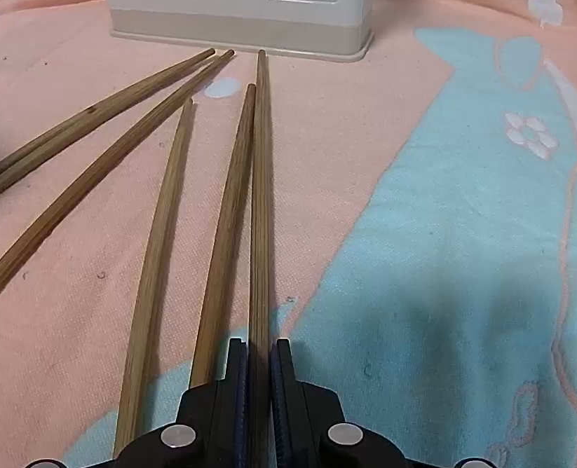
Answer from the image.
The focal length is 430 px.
[INFO] more remote of the point at column 520, row 408 and the point at column 351, row 272: the point at column 351, row 272
[INFO] depth reading for the point at column 12, row 203: 7 in
[INFO] camera-nearest of the point at column 43, row 449 and the point at column 225, row 161: the point at column 43, row 449
[INFO] camera range to the point at column 121, row 286: 6 in
[INFO] camera-to-point at column 451, row 307 distance: 5 in
